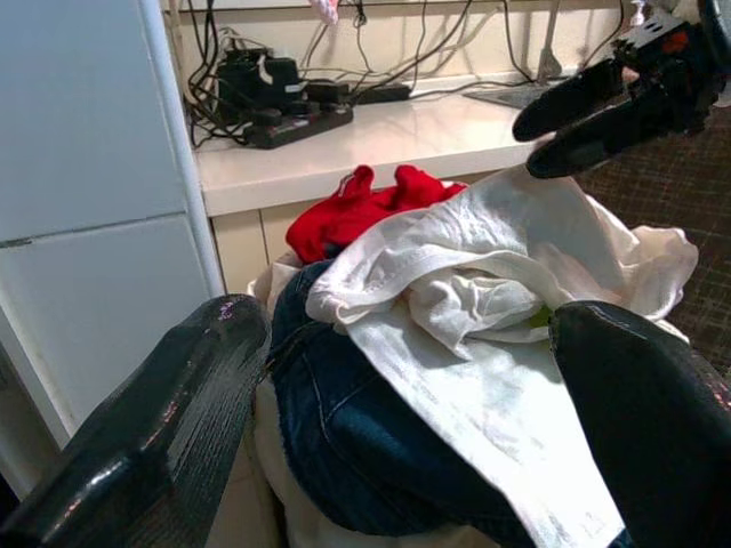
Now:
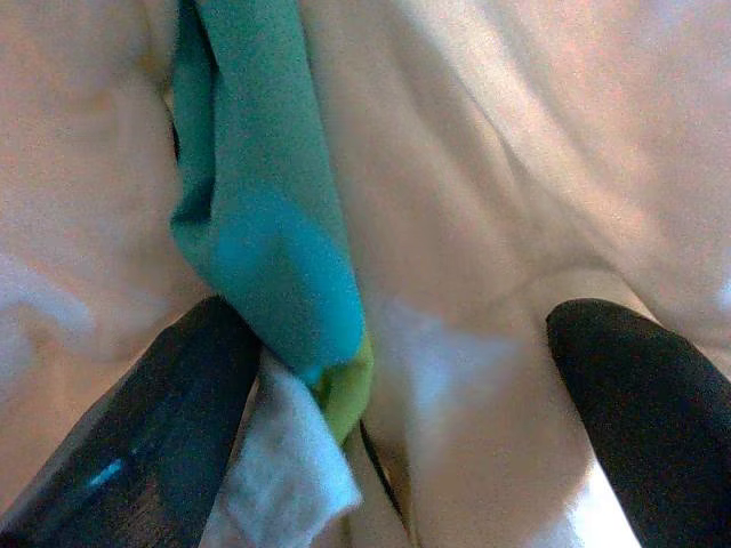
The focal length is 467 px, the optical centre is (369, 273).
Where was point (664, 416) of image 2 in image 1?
on the gripper
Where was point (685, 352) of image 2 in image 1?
on the gripper
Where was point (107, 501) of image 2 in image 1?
on the gripper
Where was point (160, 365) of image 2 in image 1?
on the gripper
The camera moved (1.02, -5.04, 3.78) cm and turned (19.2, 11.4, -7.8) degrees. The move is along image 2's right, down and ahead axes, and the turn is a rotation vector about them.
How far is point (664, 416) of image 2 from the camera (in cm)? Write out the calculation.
Same point in image 1: it moves with the camera, so can't triangulate
Depth by eye ≈ 6.9 cm
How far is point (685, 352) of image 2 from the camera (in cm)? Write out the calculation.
Same point in image 1: it moves with the camera, so can't triangulate
Depth by eye ≈ 7.4 cm
